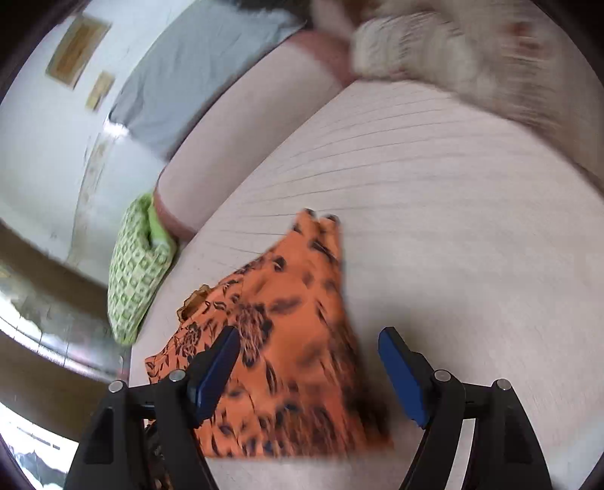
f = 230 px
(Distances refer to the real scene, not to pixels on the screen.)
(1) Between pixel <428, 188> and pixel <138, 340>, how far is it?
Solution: 1002mm
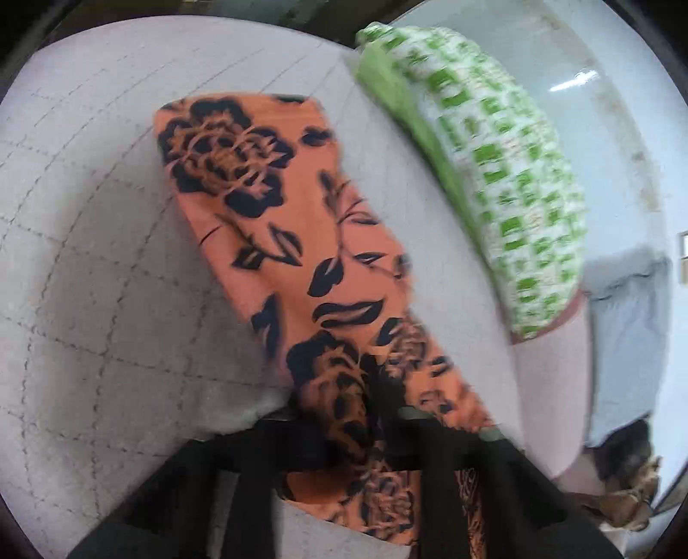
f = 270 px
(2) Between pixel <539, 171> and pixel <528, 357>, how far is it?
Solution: 404mm
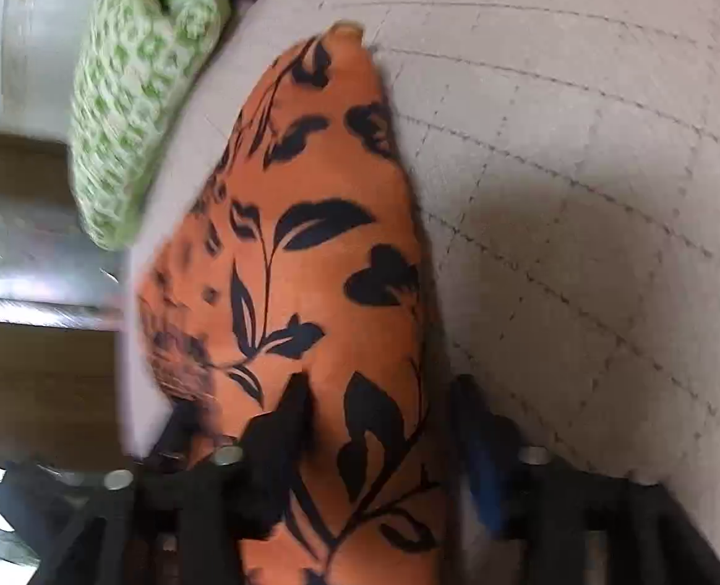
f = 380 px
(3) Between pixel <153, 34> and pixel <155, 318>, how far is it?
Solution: 366mm
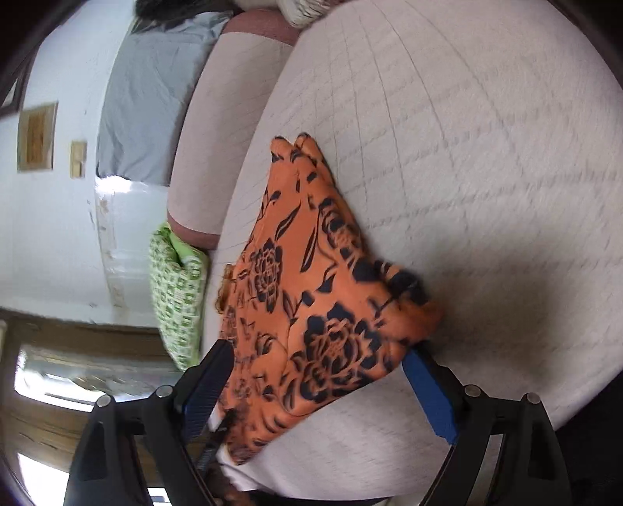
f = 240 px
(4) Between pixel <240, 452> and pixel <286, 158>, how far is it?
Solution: 407mm
